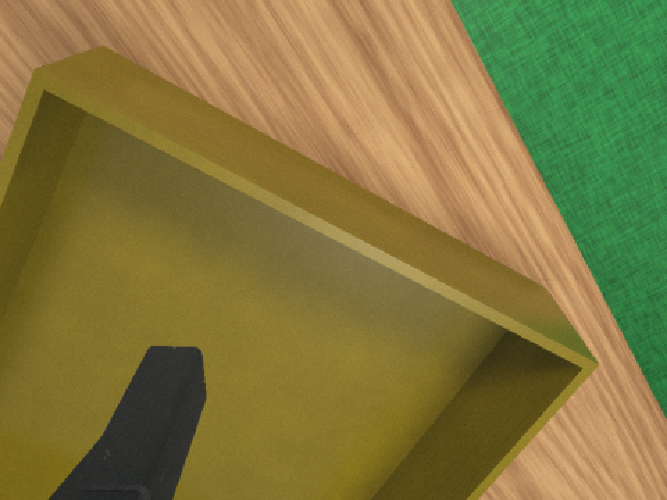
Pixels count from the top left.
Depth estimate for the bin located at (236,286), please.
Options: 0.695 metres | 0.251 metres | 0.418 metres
0.251 metres
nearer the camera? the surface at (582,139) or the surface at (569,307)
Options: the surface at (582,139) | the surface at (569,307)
the surface at (569,307)
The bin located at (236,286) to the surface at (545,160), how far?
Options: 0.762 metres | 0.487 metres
0.762 metres
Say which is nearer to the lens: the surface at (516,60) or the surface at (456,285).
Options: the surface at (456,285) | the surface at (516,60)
the surface at (456,285)
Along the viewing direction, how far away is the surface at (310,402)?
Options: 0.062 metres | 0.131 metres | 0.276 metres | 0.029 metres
0.276 metres
